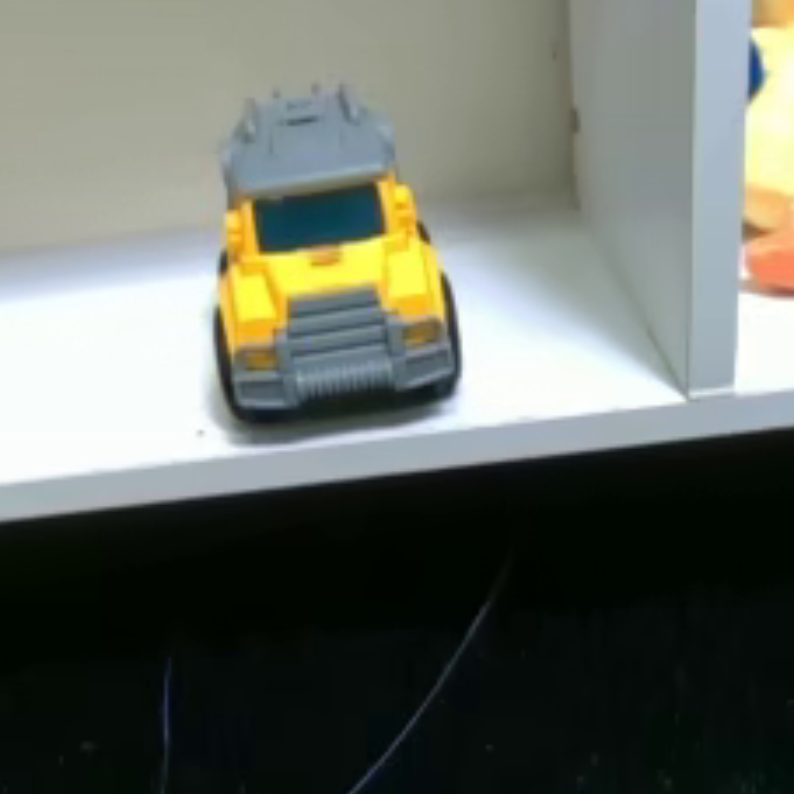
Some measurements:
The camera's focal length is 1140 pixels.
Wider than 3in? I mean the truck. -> no
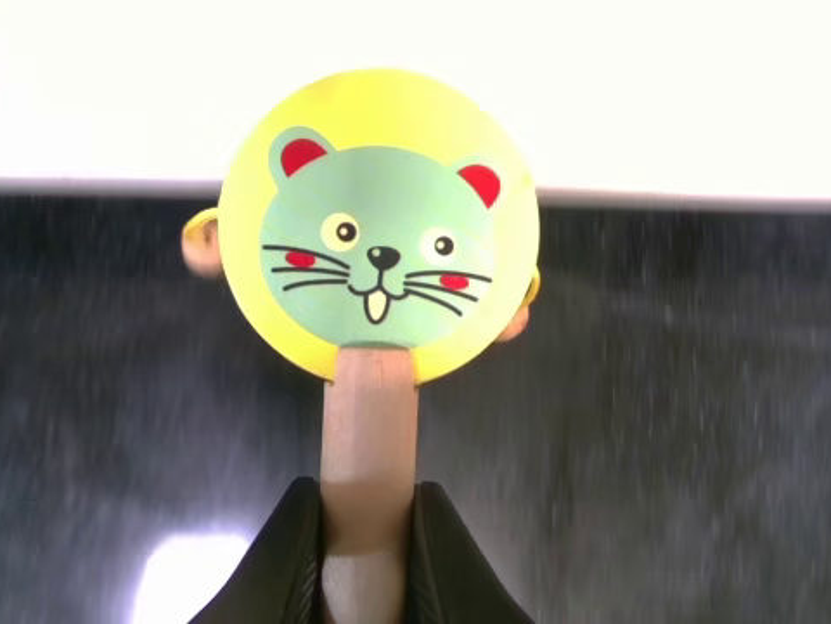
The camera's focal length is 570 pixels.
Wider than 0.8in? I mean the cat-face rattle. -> yes
